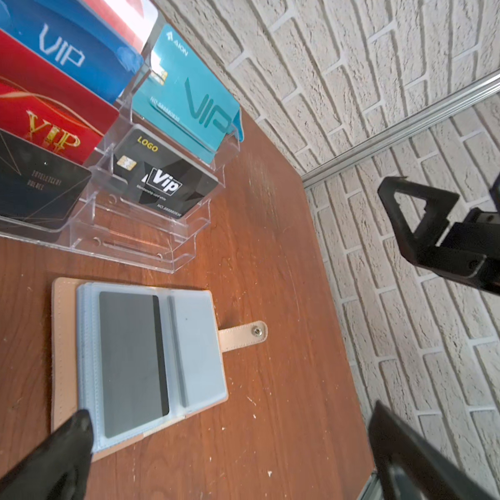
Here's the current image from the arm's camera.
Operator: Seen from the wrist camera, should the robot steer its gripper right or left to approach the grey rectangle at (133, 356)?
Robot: left
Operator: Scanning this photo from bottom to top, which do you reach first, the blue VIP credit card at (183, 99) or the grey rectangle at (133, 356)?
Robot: the grey rectangle
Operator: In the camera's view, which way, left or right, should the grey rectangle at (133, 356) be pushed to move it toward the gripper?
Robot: right
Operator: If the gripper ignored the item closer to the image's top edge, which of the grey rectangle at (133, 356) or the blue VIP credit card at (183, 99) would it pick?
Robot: the grey rectangle
